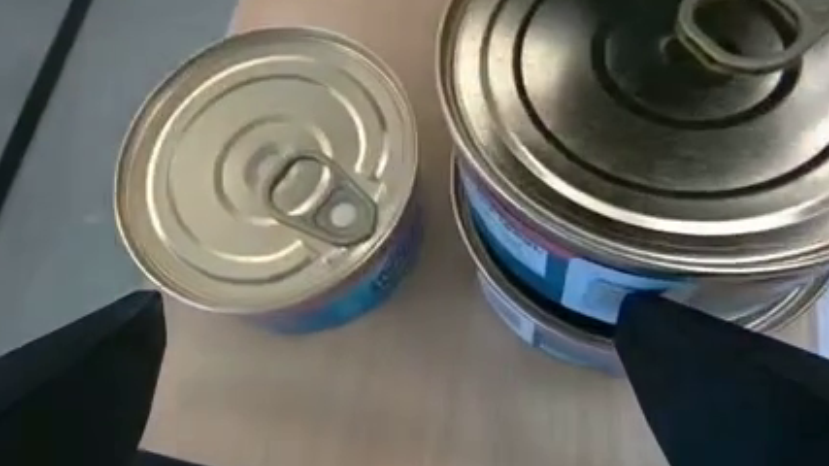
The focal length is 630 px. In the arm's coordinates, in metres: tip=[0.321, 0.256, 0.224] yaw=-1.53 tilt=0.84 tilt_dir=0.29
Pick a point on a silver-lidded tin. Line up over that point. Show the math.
Silver-lidded tin: at (571, 336)
Where the gripper would land: (447, 389)
Gap right in the image ≈ 0.032 m
Gap up in the image ≈ 0.005 m
Image right, in the arm's axes = (cos(yaw), sin(yaw)) = (cos(-1.53), sin(-1.53)) = (0.041, -0.999)
Image up, in the arm's axes = (-sin(yaw), cos(yaw)) = (0.999, 0.041)
Move = gap right · image right + gap up · image up = 0.032 · (0.041, -0.999) + 0.005 · (0.999, 0.041) = (0.006, -0.032) m
Goal = tip + move = (0.321, 0.256) + (0.006, -0.032) = (0.327, 0.224) m
Length of the move = √(0.006² + (-0.032)²) = 0.033 m
Lined up before moving (within 0.02 m)? 0.033 ≥ 0.02, so no
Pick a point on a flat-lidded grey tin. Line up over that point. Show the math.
Flat-lidded grey tin: at (268, 167)
Where the gripper would land: (447, 389)
Gap right in the image ≈ -0.036 m
Gap up in the image ≈ 0.050 m
Image right, in the arm's axes = (cos(yaw), sin(yaw)) = (cos(-1.53), sin(-1.53)) = (0.041, -0.999)
Image up, in the arm's axes = (-sin(yaw), cos(yaw)) = (0.999, 0.041)
Move = gap right · image right + gap up · image up = -0.036 · (0.041, -0.999) + 0.050 · (0.999, 0.041) = (0.048, 0.038) m
Goal = tip + move = (0.321, 0.256) + (0.048, 0.038) = (0.369, 0.294) m
Length of the move = √(0.048² + 0.038²) = 0.061 m
Lined up before moving (within 0.02 m)? 0.061 ≥ 0.02, so no
